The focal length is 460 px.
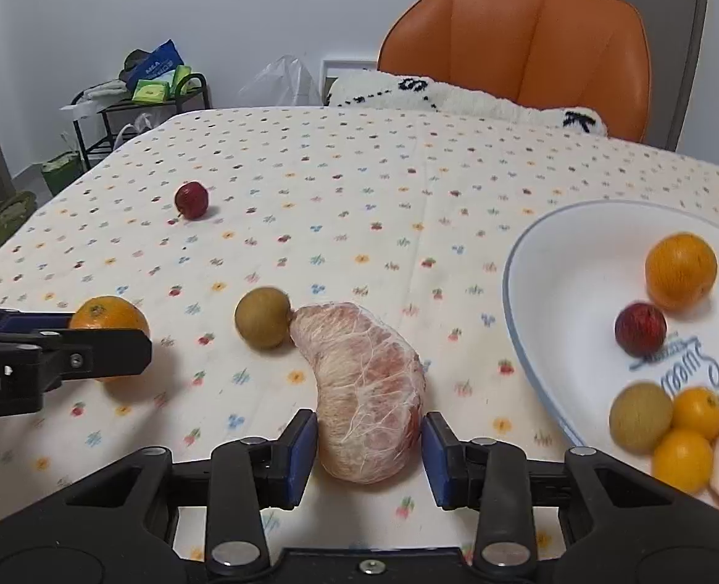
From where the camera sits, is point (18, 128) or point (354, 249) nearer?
point (354, 249)

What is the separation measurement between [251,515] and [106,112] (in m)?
2.096

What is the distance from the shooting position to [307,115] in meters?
0.459

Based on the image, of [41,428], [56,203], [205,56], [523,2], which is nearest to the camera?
[41,428]

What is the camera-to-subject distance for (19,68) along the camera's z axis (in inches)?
69.06

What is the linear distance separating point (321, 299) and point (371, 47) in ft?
5.169

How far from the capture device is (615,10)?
0.542 m

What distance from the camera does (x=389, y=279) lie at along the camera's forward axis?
0.245 metres

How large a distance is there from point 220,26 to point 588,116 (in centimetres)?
154.4

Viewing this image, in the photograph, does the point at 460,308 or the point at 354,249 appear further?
the point at 354,249

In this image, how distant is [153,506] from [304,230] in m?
0.228

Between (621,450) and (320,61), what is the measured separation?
68.29 inches

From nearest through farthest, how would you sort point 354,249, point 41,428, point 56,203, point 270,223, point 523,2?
point 41,428 < point 354,249 < point 270,223 < point 56,203 < point 523,2

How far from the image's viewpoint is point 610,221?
0.750 feet

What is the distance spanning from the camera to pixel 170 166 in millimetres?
376

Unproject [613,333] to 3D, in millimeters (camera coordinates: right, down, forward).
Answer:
(125, 19, 202)

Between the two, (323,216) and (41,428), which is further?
(323,216)

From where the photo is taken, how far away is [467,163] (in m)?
0.355

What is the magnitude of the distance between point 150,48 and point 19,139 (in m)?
1.165

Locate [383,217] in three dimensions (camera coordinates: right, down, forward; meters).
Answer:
(0.015, -0.048, 0.292)

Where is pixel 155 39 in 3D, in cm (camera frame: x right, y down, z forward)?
(-87.2, -108.5, 161.6)

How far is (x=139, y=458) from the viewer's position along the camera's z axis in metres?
0.082

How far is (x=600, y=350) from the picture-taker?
19.4cm
